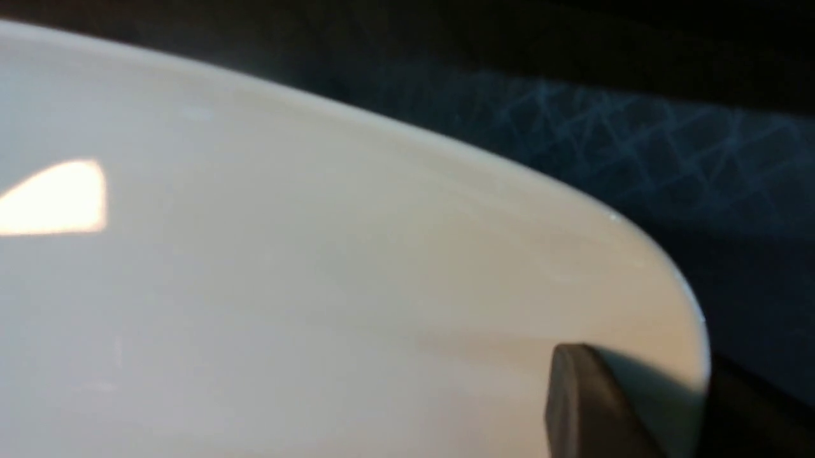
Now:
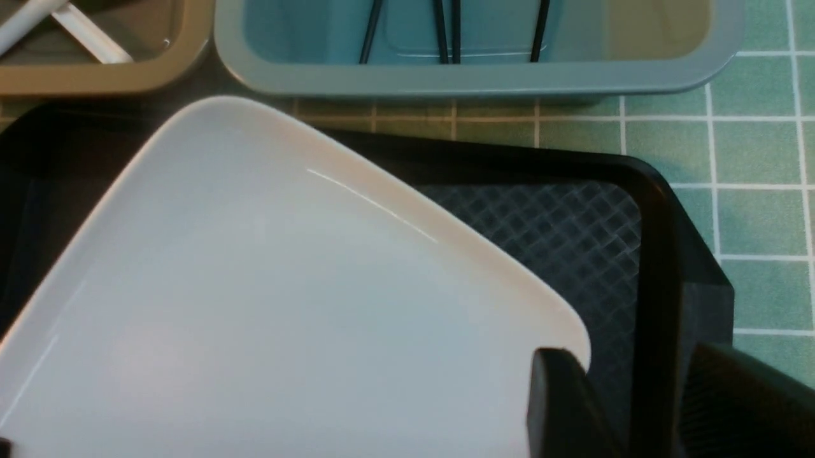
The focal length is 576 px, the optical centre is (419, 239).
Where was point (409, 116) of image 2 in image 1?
out of view
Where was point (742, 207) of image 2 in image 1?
out of view
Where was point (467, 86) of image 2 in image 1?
out of view
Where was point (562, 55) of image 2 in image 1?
out of view
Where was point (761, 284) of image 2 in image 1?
out of view
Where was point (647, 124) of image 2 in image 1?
out of view
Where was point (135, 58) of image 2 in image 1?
out of view
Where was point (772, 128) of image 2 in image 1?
out of view
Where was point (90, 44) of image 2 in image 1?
out of view
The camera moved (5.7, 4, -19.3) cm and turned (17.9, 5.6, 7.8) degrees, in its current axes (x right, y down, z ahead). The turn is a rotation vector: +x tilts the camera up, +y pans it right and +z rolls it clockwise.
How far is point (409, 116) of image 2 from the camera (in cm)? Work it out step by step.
Same point in image 1: out of view, so can't triangulate
Estimated depth ≈ 34.0 cm
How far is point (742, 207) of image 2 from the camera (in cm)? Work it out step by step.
Same point in image 1: out of view, so can't triangulate
Estimated depth ≈ 31.8 cm
